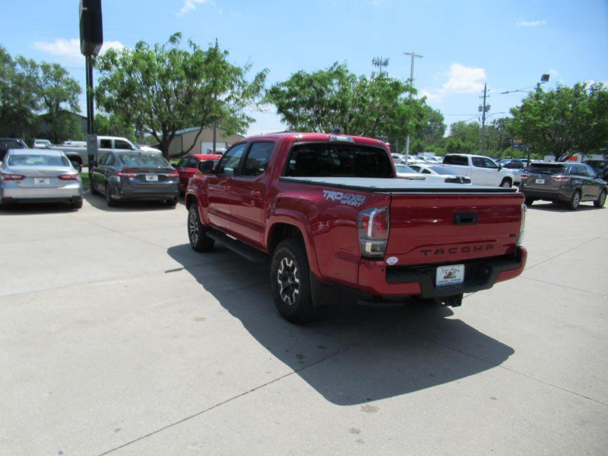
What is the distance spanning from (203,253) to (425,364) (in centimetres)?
447

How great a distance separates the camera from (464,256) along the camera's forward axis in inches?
152

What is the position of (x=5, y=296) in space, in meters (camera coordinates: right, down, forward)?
(-3.27, 0.75, 4.90)

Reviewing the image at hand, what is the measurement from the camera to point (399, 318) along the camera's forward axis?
15.6 ft

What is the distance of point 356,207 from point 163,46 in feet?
48.6

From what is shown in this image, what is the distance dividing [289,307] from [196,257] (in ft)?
10.0

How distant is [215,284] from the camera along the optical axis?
5.60m

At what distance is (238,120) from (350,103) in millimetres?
4565

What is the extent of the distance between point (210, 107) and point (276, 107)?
3.93 m

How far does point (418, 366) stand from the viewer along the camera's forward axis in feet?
12.1

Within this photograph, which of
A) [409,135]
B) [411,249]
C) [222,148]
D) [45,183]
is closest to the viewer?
[411,249]

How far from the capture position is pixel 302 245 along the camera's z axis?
4.29m

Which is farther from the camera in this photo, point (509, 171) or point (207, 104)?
point (509, 171)

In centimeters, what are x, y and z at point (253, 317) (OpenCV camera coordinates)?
(-51, 92, 458)

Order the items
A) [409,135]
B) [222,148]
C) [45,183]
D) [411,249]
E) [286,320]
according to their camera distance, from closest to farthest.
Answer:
[411,249] < [286,320] < [45,183] < [409,135] < [222,148]

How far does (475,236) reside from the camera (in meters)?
3.87

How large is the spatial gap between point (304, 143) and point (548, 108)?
27253 mm

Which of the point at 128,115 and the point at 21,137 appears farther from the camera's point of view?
the point at 21,137

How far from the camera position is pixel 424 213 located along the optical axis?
3492 mm

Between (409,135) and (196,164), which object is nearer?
(196,164)

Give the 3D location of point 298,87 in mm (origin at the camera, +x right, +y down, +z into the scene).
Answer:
(-233, -5727, 18234)

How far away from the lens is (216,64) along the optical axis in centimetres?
1555

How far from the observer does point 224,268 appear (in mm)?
6363
